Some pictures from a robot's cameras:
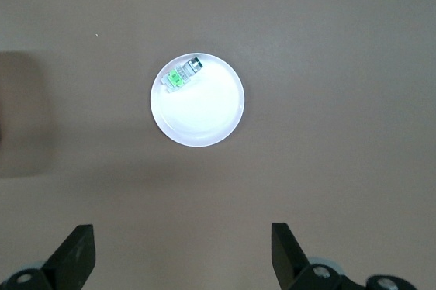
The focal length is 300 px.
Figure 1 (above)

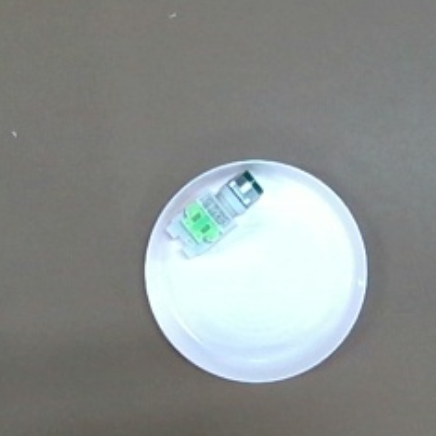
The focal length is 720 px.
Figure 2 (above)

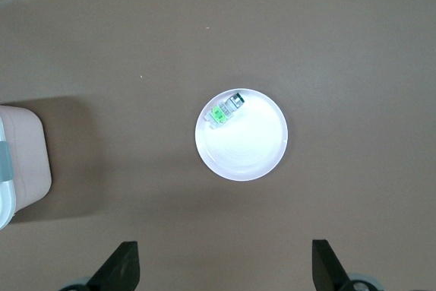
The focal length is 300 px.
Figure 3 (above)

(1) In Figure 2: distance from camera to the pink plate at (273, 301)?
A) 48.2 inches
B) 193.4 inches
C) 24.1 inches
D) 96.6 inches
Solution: C
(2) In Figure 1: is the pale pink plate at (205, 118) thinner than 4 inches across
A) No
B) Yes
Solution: A
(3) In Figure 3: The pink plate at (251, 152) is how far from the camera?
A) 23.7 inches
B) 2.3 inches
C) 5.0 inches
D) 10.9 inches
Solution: A
